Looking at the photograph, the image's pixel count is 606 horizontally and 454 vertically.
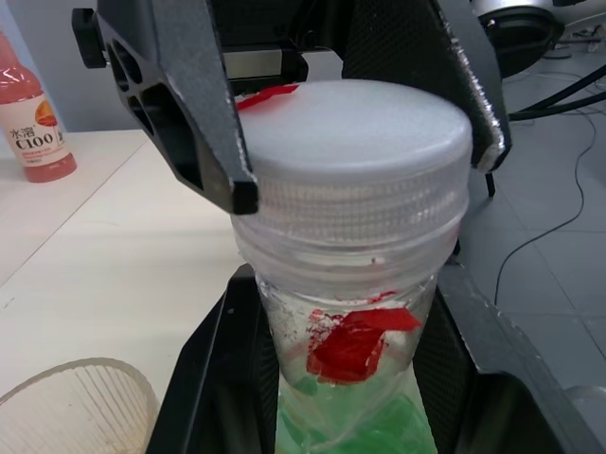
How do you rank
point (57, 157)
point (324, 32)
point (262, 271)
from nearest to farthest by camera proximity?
point (262, 271) → point (324, 32) → point (57, 157)

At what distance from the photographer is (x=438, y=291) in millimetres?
65

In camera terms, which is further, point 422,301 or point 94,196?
point 94,196

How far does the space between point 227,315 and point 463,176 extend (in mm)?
44

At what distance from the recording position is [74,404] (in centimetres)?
15.2

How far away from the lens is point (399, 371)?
6.9cm

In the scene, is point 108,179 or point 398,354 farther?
point 108,179

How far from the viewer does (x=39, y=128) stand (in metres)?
0.475

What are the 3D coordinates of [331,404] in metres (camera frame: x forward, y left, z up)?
(0.073, -0.006, -0.035)

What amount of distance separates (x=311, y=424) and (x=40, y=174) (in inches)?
21.68

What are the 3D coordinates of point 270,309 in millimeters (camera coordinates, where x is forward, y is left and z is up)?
(63, 5, -14)

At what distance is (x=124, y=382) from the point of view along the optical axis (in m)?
0.149

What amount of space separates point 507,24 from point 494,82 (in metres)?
0.211

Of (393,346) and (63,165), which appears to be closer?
(393,346)

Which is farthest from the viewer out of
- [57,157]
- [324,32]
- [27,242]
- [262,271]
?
[57,157]

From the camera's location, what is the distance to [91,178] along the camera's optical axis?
0.501m

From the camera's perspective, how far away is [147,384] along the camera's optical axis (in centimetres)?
14.6

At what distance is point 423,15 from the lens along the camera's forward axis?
0.207 feet

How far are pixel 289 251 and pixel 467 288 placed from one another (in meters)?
0.034

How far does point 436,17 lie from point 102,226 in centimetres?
41.8

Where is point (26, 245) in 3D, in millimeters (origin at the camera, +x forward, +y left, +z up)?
(381, 286, -22)

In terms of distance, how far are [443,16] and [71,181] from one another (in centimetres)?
54.9

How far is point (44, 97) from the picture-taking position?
485 mm
